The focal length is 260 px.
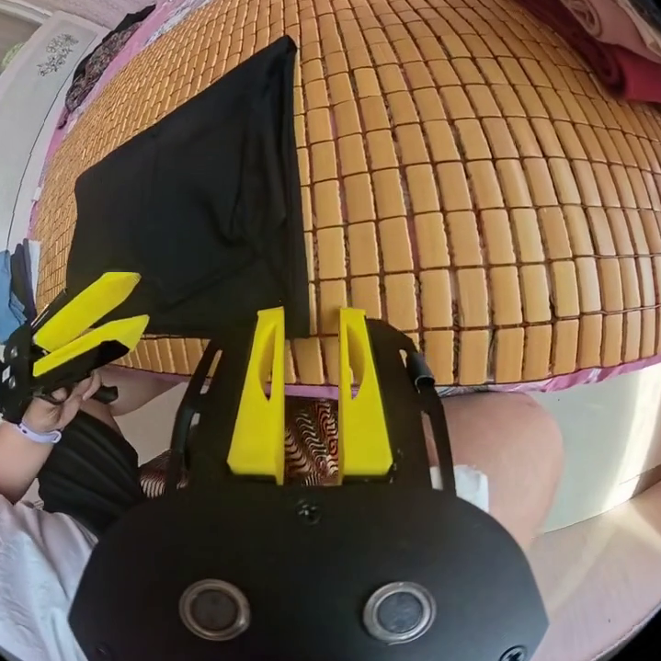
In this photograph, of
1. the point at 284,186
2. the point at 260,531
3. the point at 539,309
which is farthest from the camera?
the point at 284,186

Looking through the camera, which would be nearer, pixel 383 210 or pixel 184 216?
pixel 383 210

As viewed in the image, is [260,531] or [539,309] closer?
[260,531]

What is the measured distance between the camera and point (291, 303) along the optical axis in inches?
6.75

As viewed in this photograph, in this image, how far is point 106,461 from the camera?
24.1 centimetres

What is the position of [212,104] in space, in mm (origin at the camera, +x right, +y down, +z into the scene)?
(-119, -232, 183)

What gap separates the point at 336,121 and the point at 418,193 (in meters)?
0.087

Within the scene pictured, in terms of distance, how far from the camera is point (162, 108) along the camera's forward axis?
0.755ft

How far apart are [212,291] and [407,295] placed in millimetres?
148

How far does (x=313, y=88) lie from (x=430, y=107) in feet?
0.327

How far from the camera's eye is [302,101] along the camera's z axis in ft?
0.526

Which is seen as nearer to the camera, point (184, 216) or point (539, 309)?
point (539, 309)

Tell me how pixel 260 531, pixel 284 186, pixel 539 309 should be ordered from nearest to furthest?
pixel 260 531
pixel 539 309
pixel 284 186

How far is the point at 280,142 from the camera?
0.537 feet

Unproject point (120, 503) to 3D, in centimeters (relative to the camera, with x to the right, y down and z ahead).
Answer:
(-25.9, 22.9, 21.7)

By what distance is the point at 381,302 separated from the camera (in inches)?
6.16

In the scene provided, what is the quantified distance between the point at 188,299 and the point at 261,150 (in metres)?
0.139

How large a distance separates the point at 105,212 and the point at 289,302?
0.316 m

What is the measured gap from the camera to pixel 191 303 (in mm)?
199

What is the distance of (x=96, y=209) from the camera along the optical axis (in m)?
0.248

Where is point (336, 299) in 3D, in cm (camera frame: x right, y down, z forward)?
(0.4, -2.0, 16.4)

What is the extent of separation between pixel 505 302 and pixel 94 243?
0.460m

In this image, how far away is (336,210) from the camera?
0.160 meters
